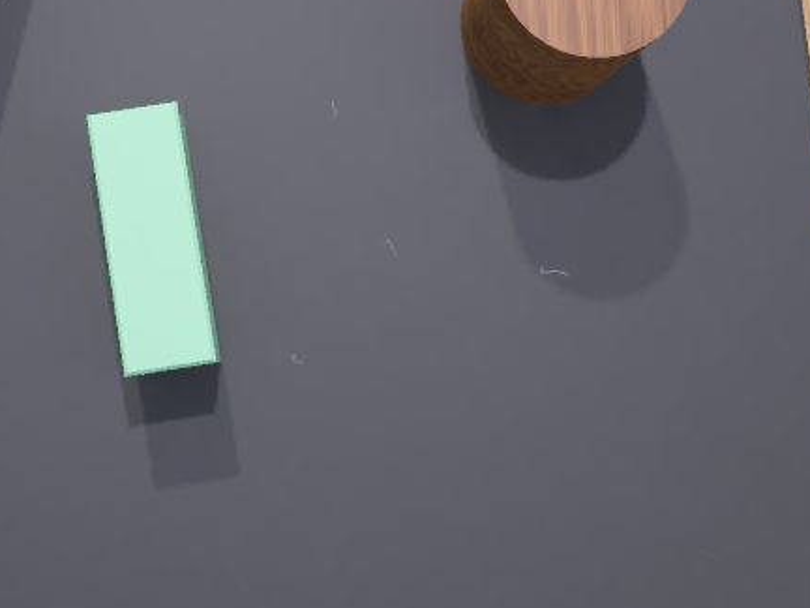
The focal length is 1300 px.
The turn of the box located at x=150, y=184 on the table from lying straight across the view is 81 degrees.
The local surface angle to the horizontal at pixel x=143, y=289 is 0 degrees.
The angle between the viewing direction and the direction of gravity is 6 degrees.
